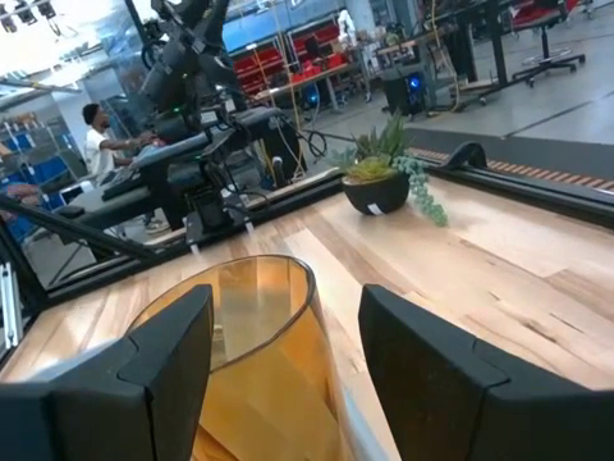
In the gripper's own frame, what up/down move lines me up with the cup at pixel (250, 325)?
5.4 cm down
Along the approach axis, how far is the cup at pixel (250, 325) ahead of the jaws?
7.1 cm
